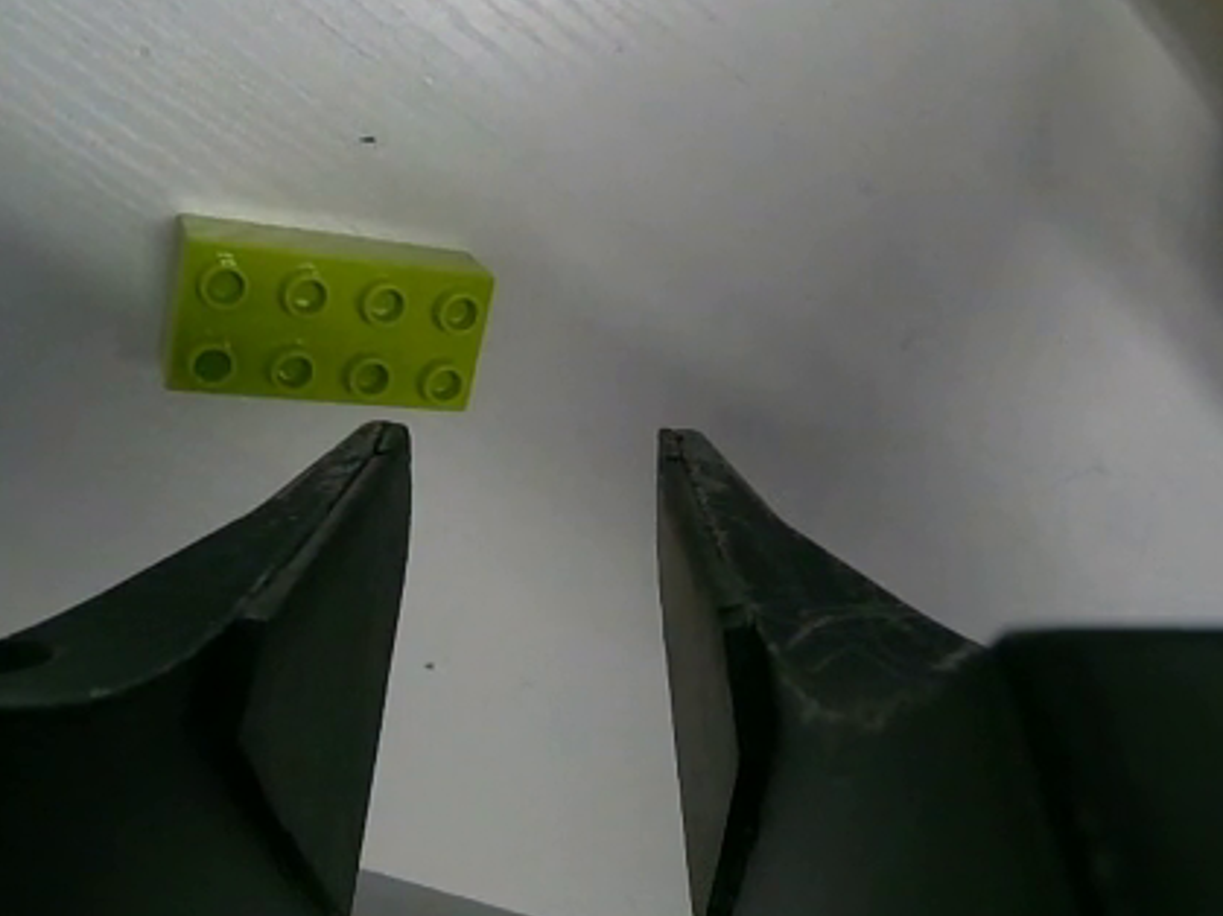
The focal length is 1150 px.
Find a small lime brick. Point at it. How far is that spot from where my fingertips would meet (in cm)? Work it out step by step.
Where the fingertips would meet: pixel (529, 452), depth ≈ 14.9 cm
Small lime brick: pixel (284, 313), depth ≈ 22.7 cm
Forward = object depth - fingertip depth = 22.7 - 14.9 = 7.8 cm
Right of the fingertips ≈ -5.1 cm
Down from the fingertips ≈ -1.9 cm
Total distance = √(forward² + right² + down²) = √(7.8² + (-5.1)² + (-1.9)²) = 9.5 cm
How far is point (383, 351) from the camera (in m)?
0.238
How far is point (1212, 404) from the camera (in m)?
0.380
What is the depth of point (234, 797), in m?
0.076
